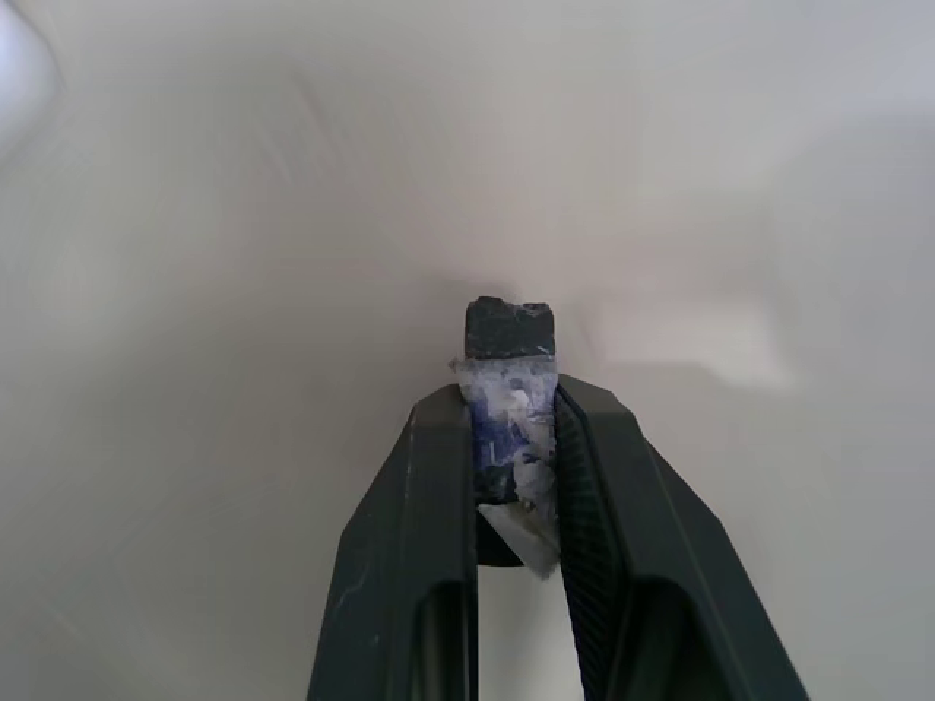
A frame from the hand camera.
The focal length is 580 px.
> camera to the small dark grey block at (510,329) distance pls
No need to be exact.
9 centimetres
